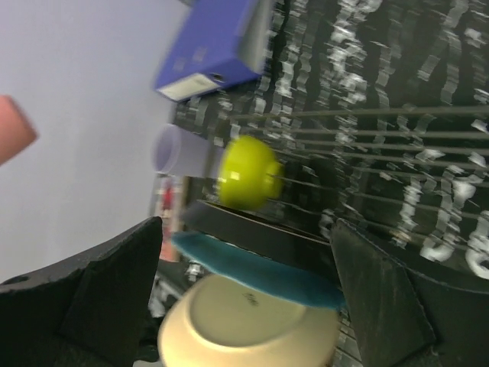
[request] How far forward, along the gripper's axis, is the yellow bowl at column 250, row 173 from the tips of the jaws?
[A] 11.7 centimeters
[B] 17.8 centimeters
[reply] [B] 17.8 centimeters
[request] How far is the yellow bowl at column 250, row 173 laterally from where the fingertips are? In centimetres, please.
[reply] right by 0.6 centimeters
